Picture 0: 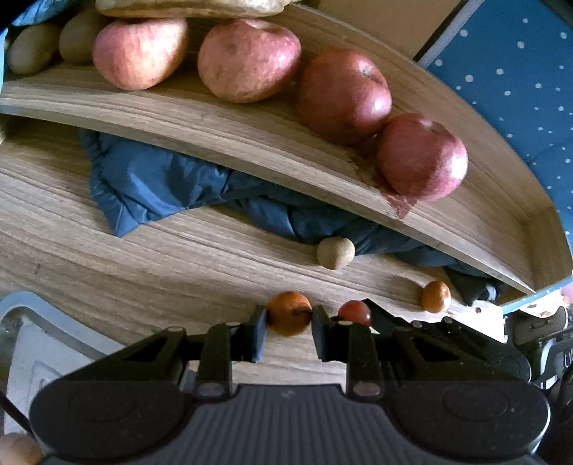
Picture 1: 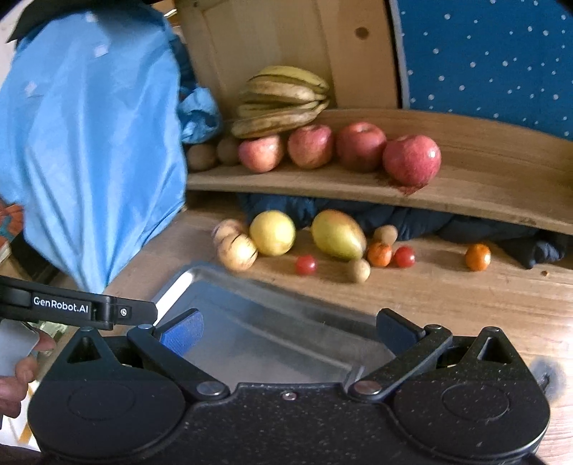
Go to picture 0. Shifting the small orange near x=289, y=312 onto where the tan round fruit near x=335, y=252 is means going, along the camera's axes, 35 millimeters to the right, 34 millimeters up and 51 millimeters forward.
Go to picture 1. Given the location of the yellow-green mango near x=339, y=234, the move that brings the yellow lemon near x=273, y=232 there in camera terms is 74 millimeters to the right, 3 millimeters down and 24 millimeters back.
